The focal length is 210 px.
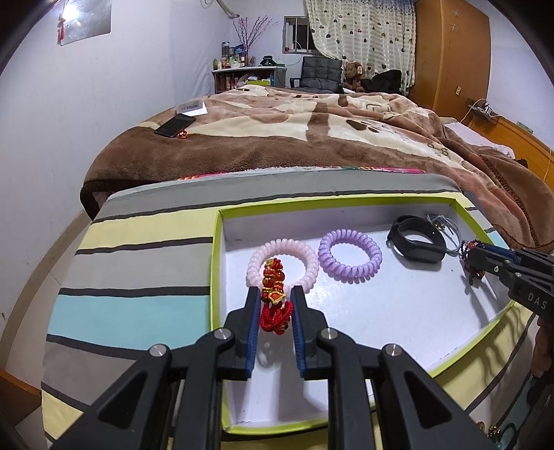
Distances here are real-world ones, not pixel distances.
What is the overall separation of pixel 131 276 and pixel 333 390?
0.172 m

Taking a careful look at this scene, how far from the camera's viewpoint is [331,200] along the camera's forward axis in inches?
6.94

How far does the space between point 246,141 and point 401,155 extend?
0.458 metres

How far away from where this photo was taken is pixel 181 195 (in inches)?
9.13

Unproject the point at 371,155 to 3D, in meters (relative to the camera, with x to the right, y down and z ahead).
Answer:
(0.255, -0.216, 0.492)

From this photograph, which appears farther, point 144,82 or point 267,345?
point 144,82

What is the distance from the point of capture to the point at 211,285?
0.373ft

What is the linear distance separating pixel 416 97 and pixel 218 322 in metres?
2.520

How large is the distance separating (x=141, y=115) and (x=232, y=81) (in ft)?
4.109

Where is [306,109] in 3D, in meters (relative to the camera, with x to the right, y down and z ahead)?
(0.130, -0.515, 0.740)

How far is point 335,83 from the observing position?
1.760 m

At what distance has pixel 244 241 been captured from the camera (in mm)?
177

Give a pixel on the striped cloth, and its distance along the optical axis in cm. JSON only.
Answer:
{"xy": [139, 305], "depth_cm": 13.3}

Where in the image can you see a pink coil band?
(308, 256)

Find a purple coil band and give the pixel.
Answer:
[350, 256]

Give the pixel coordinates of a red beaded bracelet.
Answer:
(274, 277)

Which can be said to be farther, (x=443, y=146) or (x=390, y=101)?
(x=390, y=101)

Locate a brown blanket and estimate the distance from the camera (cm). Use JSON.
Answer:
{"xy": [312, 138], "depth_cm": 54.1}

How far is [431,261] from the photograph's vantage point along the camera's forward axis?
6.27 inches

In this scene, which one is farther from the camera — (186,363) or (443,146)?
(443,146)

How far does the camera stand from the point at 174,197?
228 millimetres

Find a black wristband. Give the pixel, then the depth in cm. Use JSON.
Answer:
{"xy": [416, 242], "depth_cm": 15.8}

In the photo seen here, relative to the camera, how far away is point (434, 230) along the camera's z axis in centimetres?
17.6
